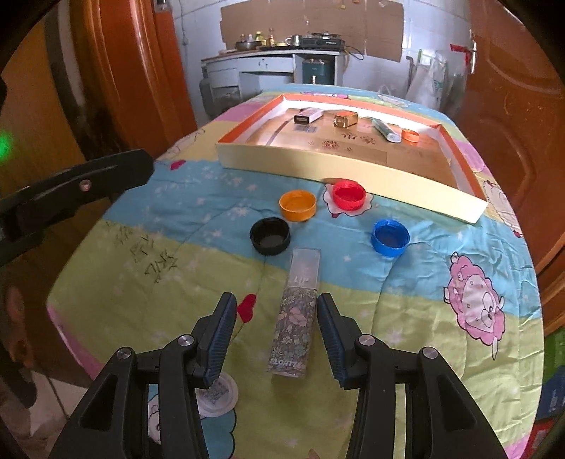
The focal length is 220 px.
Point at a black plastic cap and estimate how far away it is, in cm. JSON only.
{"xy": [270, 235], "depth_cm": 16.6}
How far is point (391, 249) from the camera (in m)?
0.143
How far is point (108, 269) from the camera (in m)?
0.160
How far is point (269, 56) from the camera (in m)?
1.242
